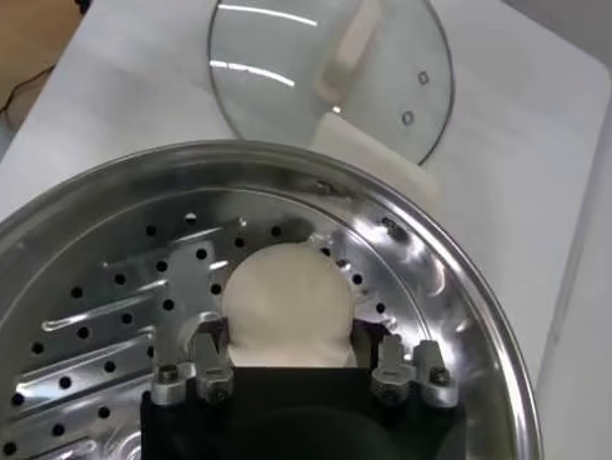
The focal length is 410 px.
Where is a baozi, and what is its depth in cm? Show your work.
Position in the image: (286, 304)
Opposite edges: (221, 303), (354, 305)
Span in the image = sqrt((354 - 221)**2 + (305 - 303)**2) = 133 px
Real span ~ 7.8 cm
Depth = focal length * real span / span in the image = 410 * 7.8 / 133 = 24.0 cm
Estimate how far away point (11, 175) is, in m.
0.376
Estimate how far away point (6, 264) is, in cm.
21.8
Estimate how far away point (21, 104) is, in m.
1.090
